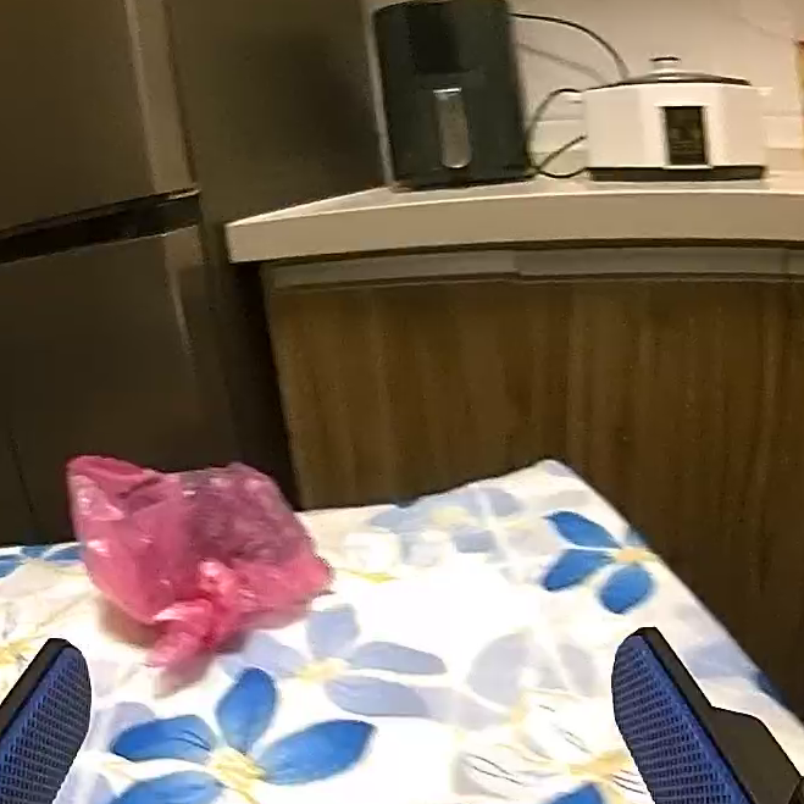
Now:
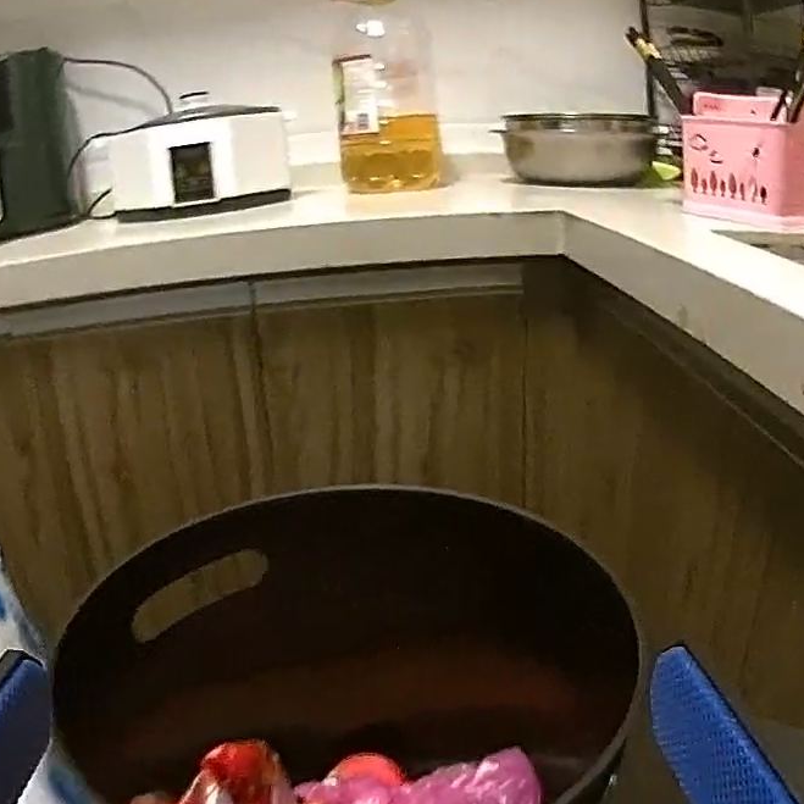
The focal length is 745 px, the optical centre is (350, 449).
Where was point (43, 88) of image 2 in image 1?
[499, 34]
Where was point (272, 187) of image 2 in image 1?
[752, 162]
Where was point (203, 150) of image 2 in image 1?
[696, 114]
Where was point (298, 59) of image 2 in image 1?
[741, 37]
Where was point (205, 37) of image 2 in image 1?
[650, 5]
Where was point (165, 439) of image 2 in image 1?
[677, 404]
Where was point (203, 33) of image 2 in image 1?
[647, 1]
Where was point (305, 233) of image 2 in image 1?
out of view
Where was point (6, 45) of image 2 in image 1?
out of view
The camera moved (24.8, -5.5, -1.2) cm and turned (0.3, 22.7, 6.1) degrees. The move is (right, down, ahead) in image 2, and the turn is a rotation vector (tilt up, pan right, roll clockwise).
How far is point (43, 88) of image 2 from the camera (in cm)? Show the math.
In image 1: (499, 34)
Lens distortion: too large to triangulate
Estimated depth ~ 102.0 cm
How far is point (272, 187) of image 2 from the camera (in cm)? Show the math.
In image 1: (752, 162)
Lens distortion: too large to triangulate
Estimated depth ~ 102.1 cm
